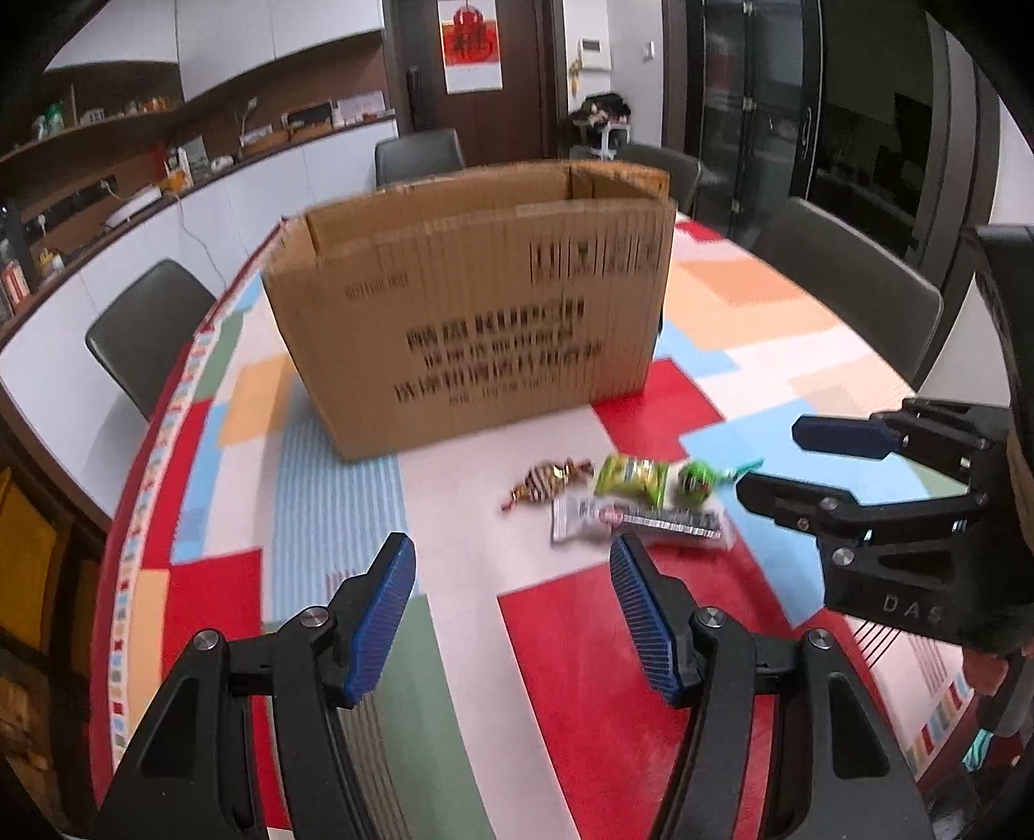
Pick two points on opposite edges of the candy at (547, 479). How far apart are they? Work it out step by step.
Real size ≈ 5.5 cm
Edges: (502, 505), (581, 461)
Size in the image = √((581 - 502)² + (505 - 461)²) = 90 px
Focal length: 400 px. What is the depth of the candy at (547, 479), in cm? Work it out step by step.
Depth = focal length · real size / size in the image = 400 · 5.5 / 90 = 24.4 cm
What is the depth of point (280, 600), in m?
0.19
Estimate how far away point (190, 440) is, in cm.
29.0
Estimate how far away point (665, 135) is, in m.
1.38
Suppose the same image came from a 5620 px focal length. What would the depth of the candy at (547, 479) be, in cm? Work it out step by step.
Depth = focal length · real size / size in the image = 5620 · 5.5 / 90 = 343.4 cm
